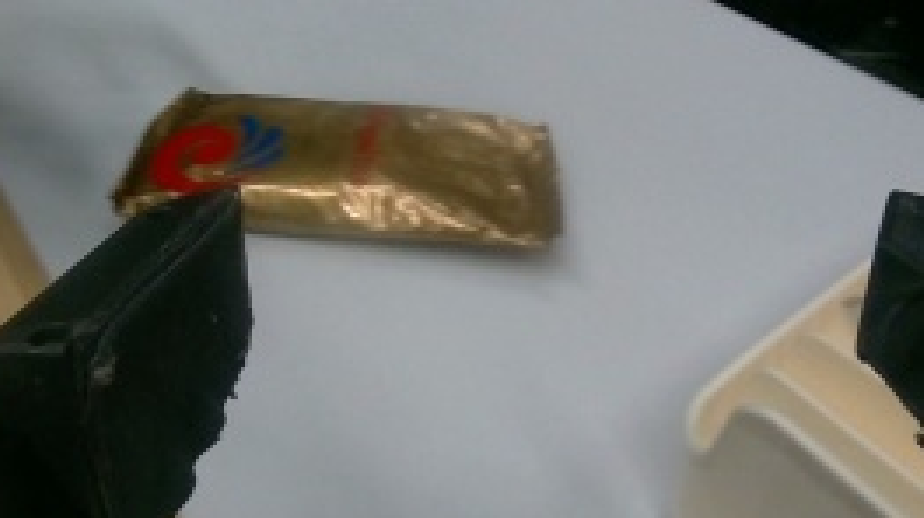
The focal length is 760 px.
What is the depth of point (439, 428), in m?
0.271
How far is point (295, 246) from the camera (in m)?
0.338
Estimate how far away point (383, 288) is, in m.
0.323
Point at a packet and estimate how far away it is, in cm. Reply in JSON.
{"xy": [351, 173], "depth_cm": 34.1}
